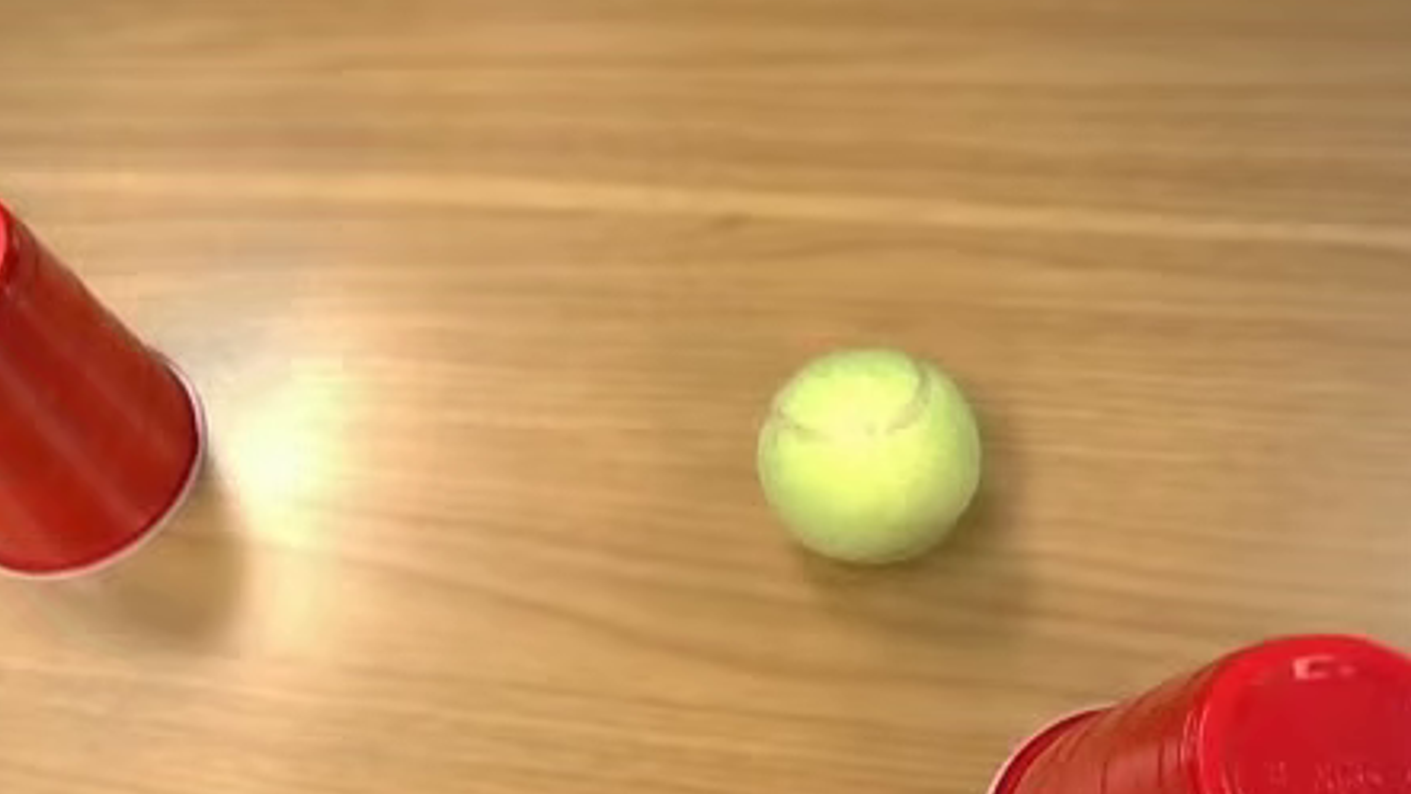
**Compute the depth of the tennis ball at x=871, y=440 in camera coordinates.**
35 centimeters

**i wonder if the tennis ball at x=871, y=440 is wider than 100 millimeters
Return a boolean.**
false

